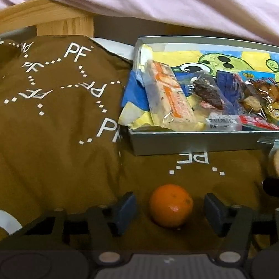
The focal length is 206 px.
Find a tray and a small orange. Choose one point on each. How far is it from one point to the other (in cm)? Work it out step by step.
Tray: pixel (196, 143), depth: about 20.5 cm
Small orange: pixel (171, 209), depth: about 14.3 cm
Gap across the image: about 5.4 cm
Depth gap = 20.5 - 14.3 = 6.2 cm
Total distance = sqrt(gap across the image^2 + depth gap^2) = sqrt(5.4^2 + 6.2^2) = 8.2 cm
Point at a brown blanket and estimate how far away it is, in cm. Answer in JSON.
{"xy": [29, 121], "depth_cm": 15.4}
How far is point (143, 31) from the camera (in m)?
0.357
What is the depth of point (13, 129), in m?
0.138
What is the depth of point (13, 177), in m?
0.112
